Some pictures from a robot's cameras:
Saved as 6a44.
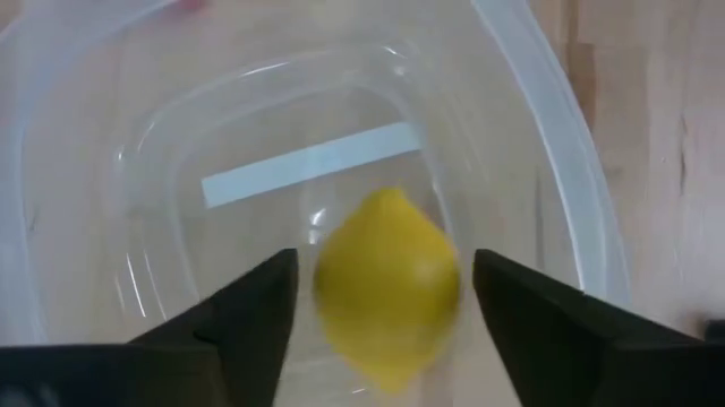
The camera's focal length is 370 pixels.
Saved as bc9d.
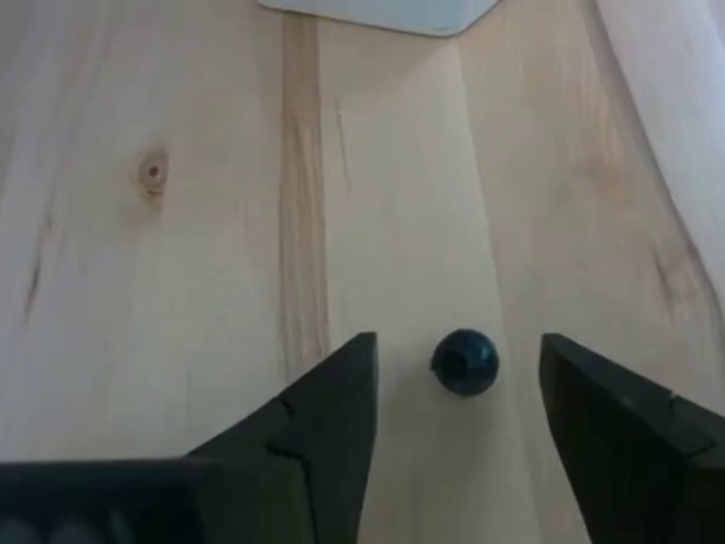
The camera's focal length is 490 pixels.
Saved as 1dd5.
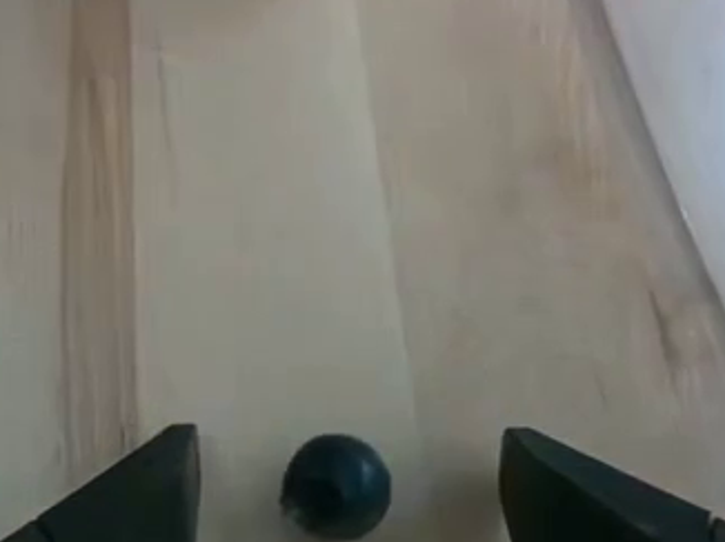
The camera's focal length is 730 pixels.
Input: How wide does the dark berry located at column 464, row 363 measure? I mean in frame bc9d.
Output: 0.015 m
